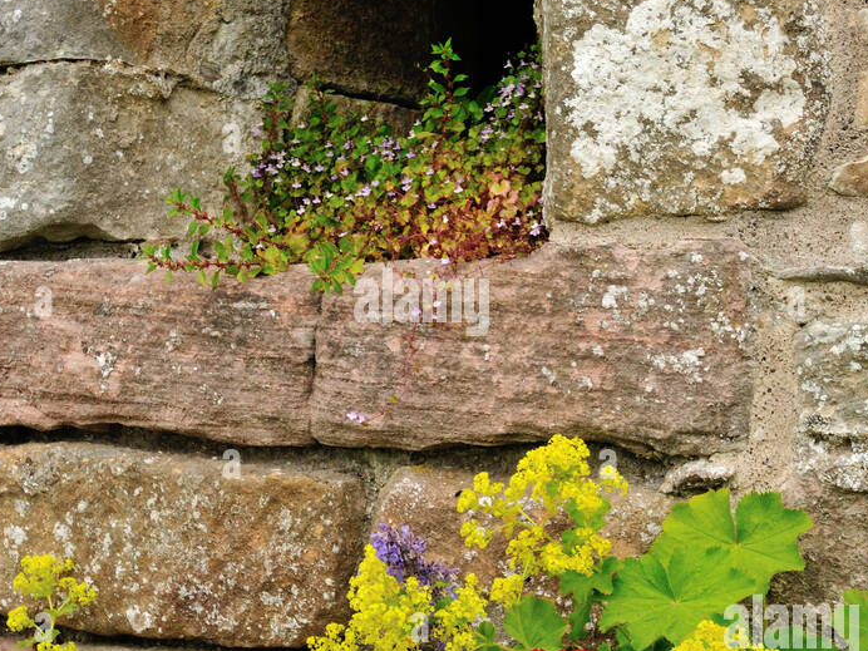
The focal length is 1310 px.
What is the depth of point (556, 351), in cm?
76.2
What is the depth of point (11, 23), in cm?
88.8
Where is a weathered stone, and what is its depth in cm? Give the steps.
Location: (548, 353)
Edges: (315, 380), (744, 333)
Size in the image = sqrt((744 - 315)^2 + (380 - 333)^2) = 432 px
Real size: about 25.0 cm
Distance = focal length * real size / size in the image = 1310 * 25.0 / 432 = 75.8 cm
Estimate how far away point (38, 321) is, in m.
0.890
